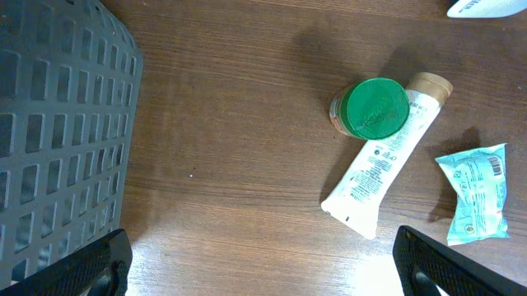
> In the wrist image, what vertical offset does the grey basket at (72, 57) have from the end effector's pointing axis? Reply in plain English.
In the end effector frame, the vertical misalignment between the approach axis and the grey basket at (72, 57) is 5 centimetres up.
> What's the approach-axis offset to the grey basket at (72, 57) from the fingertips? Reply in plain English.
The fingertips would draw even with the grey basket at (72, 57) after a forward move of 14 centimetres.
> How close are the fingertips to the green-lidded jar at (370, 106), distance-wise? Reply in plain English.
The Euclidean distance from the gripper fingertips to the green-lidded jar at (370, 106) is 23 centimetres.
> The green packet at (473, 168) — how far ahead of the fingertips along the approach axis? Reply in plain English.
The forward distance from the fingertips along the gripper's axis to the green packet at (473, 168) is 21 centimetres.
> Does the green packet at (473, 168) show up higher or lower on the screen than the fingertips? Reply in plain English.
The green packet at (473, 168) is higher in the 2D image.
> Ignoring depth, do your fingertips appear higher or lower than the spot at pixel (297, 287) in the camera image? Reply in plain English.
The fingertips are higher in the camera image.
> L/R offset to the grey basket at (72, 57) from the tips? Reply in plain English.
The side offset from the fingertips to the grey basket at (72, 57) works out to 15 centimetres left.
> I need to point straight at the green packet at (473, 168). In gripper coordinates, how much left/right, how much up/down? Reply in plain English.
The in-plane displacement from the gripper axis to the green packet at (473, 168) amounts to 26 centimetres right and 9 centimetres down.
